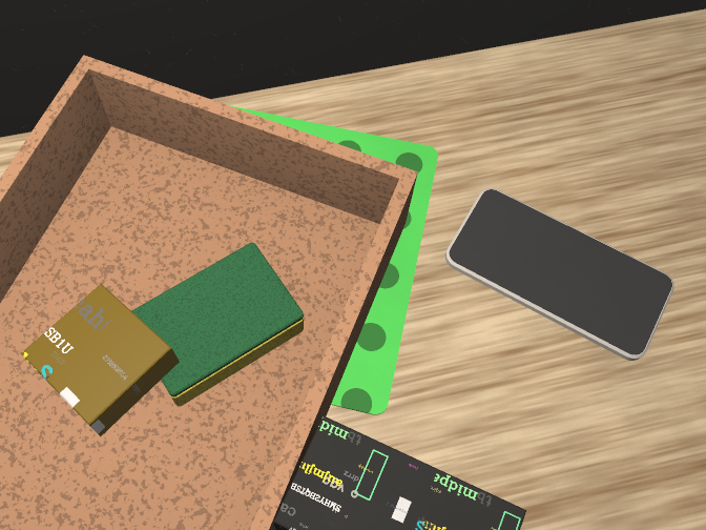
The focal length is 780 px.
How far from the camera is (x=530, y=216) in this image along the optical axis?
0.603 metres

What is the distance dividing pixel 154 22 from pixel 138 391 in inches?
25.68

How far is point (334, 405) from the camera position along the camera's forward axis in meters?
0.541

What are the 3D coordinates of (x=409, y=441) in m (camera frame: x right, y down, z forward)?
(0.038, 0.120, 0.534)

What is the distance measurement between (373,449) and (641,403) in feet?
0.703

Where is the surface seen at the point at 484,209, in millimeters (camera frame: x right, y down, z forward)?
(101, -42, 604)

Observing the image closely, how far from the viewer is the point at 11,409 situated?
0.523 metres

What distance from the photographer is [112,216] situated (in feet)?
1.932

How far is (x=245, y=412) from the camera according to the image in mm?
531

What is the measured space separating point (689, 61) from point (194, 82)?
26.66 inches

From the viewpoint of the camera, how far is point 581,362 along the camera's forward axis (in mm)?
565

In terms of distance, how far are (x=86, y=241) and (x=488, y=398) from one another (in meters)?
0.316

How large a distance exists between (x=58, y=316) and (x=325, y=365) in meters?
0.213

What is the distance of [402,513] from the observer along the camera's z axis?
1.442 ft

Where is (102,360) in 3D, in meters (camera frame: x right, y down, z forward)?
(-0.157, 0.060, 0.481)

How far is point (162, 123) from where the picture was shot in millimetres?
587

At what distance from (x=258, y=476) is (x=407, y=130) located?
0.300 m

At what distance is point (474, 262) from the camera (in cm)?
58.4
